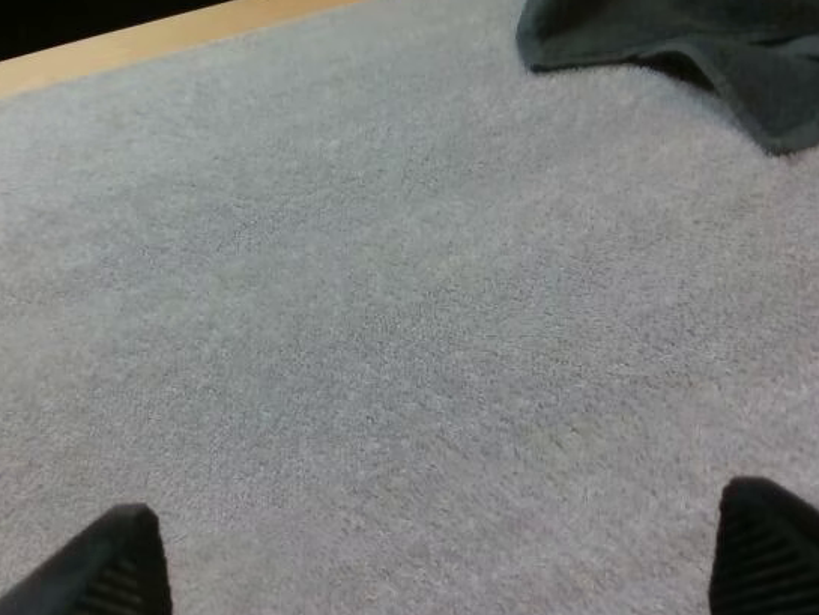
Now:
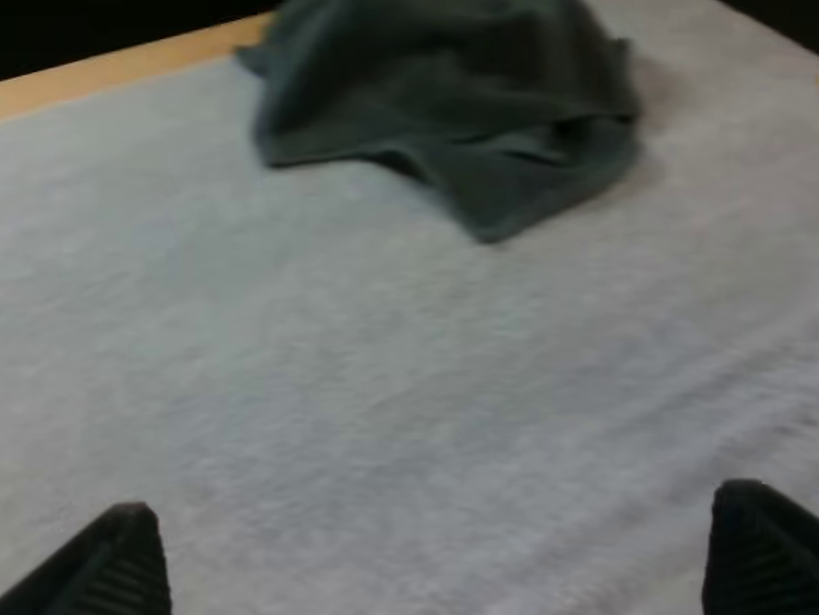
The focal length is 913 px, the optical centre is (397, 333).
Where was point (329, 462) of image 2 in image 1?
[589, 367]
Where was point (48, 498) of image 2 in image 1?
[304, 374]
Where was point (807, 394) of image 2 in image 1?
out of view
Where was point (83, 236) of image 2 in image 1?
[345, 133]
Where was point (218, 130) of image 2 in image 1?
[482, 34]
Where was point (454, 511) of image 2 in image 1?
[730, 432]
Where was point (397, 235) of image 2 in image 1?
[672, 142]
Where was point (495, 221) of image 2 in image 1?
[788, 131]
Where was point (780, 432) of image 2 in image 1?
out of view
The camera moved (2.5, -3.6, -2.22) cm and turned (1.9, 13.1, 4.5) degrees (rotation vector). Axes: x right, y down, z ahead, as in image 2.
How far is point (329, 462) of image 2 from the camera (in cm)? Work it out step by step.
In image 1: (589, 367)
Lens distortion: small
With the camera's turn undone = (589, 367) rotated by (-1.9, -13.1, -4.5) degrees = (381, 390)
Parallax in y = 390 - 462 = -72 px
Pixels from centre = 390 - 333 = 57 px
Depth = (focal length * move down - pixels from centre * move ahead) / parallax = (913 * (-3.6) - 57 * (-2.22)) / (-72) = (-3286.8 - (-126.54)) / (-72) = -3160.26 / (-72) = 43.9 cm
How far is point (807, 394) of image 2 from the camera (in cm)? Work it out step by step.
In image 1: out of view, so can't triangulate
Estimated depth ≈ 48.2 cm
